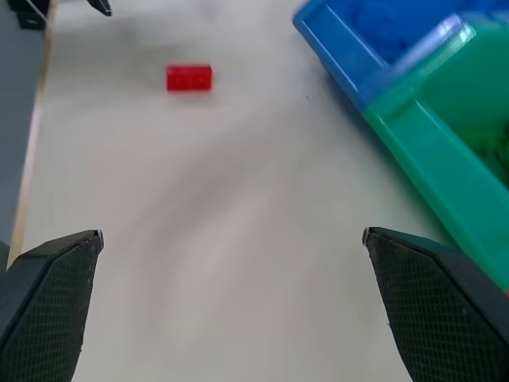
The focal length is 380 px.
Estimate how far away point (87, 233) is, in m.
0.096
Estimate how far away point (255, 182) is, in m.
0.222
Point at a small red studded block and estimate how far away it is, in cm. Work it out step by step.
Location: (182, 78)
Opposite edges: (167, 78), (212, 78)
Size in the image = 212 - 167 = 45 px
True size ≈ 3.1 cm
Depth = focal length · true size / size in the image = 380 · 3.1 / 45 = 26.2 cm
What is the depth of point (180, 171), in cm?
22.5
